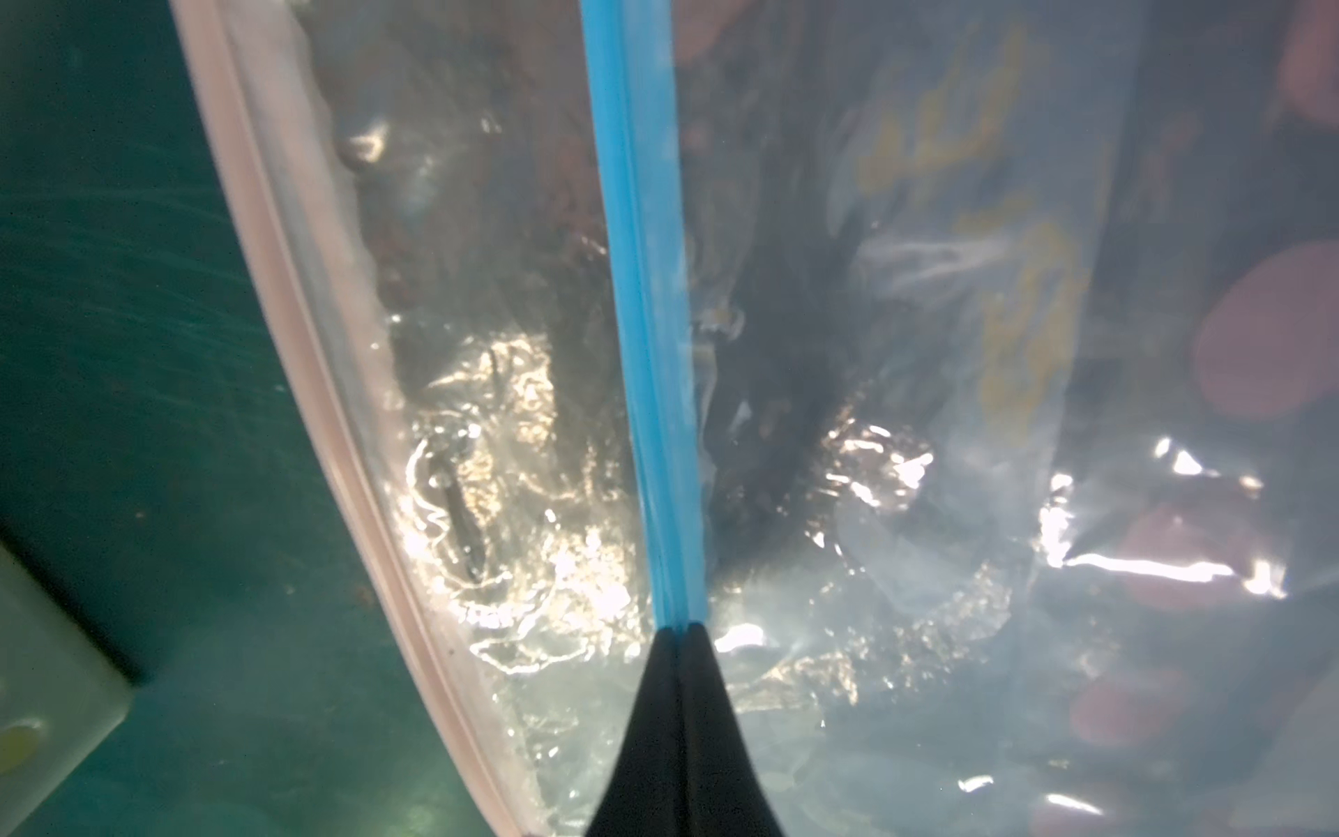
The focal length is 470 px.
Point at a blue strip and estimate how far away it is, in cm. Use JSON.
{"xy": [667, 483], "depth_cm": 9.2}
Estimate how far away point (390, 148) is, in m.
0.073
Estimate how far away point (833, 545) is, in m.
0.094
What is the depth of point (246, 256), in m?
0.082
